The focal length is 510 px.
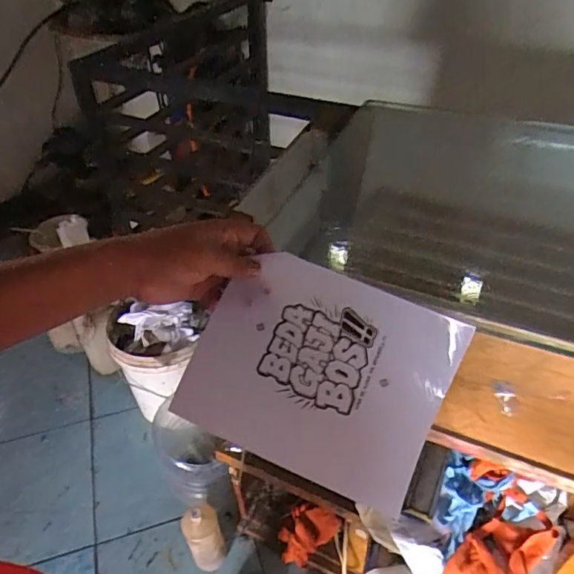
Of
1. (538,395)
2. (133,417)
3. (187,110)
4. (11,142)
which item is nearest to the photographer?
(538,395)

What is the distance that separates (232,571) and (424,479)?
2.018ft

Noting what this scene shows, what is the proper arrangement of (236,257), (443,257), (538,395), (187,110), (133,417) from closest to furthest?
1. (236,257)
2. (538,395)
3. (443,257)
4. (187,110)
5. (133,417)

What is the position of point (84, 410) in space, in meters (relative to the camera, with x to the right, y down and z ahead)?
(-0.645, 0.394, 1.636)

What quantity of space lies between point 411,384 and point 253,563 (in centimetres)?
110.6

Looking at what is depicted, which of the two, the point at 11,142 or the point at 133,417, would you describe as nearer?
the point at 11,142

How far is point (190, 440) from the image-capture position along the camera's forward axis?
4.944 ft

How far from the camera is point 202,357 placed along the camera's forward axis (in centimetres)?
42.3

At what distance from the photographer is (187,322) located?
4.593 feet

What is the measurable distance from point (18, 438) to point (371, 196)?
1333 millimetres

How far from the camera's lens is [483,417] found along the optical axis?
0.649m

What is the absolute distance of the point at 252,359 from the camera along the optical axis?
424 mm

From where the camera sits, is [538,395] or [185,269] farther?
[538,395]

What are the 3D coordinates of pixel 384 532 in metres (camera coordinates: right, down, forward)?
(0.175, 0.442, 0.922)

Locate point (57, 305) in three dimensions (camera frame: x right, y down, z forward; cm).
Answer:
(-18.3, 1.4, 40.9)

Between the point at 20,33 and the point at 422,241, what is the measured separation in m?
0.647

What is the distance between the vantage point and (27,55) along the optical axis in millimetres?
499

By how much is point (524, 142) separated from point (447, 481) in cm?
61.7

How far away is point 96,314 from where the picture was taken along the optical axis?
5.126ft

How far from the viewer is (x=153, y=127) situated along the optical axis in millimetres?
1348

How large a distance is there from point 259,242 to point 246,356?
0.320 ft

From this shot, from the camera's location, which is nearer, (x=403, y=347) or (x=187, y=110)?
(x=403, y=347)

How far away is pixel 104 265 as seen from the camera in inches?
15.97
